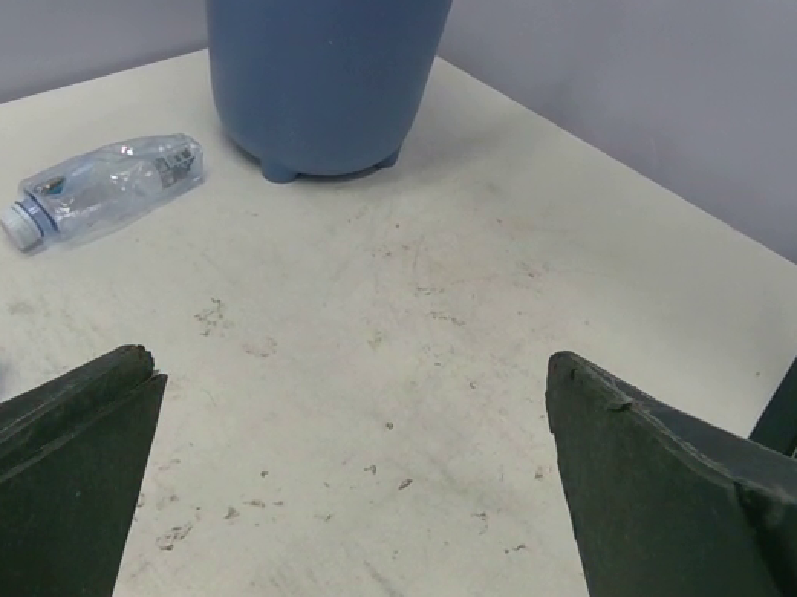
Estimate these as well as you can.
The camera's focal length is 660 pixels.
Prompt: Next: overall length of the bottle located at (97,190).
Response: 0.178 meters.

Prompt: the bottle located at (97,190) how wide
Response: 0.063 meters.

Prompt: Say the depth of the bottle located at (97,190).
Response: 0.545 meters.

